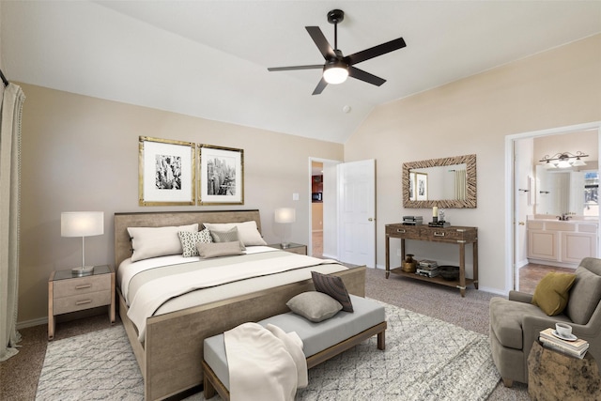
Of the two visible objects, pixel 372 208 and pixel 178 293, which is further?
pixel 372 208

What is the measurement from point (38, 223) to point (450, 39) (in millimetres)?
4974

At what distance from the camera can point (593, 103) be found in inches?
125

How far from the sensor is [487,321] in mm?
2994

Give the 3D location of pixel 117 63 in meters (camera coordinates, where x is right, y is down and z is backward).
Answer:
(-2.03, -1.53, -3.12)

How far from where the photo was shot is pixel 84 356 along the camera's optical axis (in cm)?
238

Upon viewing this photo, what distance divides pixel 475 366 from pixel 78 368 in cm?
311

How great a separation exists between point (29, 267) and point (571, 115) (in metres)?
6.33

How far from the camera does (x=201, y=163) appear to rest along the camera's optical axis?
4.17m

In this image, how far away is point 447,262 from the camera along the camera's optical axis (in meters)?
4.43

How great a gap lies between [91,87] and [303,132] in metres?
3.25

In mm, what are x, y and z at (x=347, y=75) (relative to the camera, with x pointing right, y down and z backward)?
(449, -1183, -2652)

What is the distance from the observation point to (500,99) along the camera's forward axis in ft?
12.6

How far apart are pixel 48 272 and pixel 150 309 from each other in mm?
2070

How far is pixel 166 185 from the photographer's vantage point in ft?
12.7

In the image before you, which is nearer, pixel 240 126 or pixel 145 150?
pixel 145 150

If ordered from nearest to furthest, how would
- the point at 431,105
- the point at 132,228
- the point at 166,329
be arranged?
1. the point at 166,329
2. the point at 132,228
3. the point at 431,105

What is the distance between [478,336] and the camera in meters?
2.65

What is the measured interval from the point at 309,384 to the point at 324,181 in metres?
4.75

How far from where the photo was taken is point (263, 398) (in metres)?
1.52

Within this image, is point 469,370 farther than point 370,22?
No

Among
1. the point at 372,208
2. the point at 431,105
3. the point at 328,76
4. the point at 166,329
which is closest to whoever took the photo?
the point at 166,329

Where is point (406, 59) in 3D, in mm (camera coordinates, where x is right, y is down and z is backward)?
(1368, -1823, -3625)
